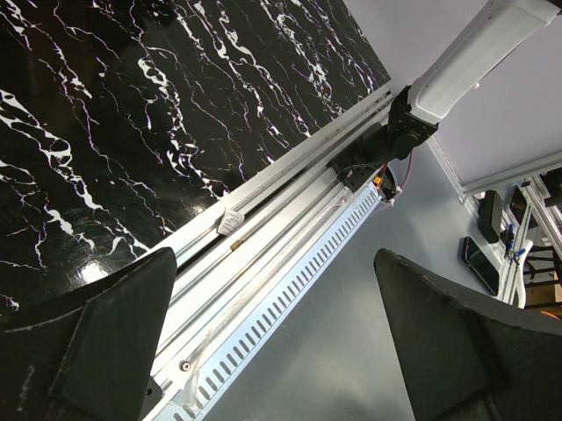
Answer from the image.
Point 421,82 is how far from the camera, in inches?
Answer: The depth is 19.4 in.
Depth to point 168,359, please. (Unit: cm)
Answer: Depth: 34.4 cm.
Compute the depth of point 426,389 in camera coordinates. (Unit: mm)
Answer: The depth is 103 mm.
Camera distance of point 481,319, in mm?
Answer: 77 mm, roughly.
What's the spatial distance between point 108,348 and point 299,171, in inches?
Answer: Roughly 18.5 in in a straight line.
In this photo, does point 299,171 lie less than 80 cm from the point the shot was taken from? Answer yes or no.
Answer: yes
